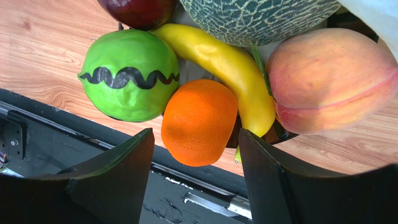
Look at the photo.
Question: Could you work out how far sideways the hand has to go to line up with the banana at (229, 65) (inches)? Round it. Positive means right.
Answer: +1

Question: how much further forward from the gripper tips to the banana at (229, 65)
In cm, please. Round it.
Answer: 6

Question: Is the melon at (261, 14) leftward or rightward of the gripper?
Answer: right

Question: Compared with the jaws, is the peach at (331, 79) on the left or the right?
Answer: right

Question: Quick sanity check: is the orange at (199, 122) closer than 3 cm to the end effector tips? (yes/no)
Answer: yes

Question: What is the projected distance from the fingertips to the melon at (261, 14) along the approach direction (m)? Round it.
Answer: 0.02

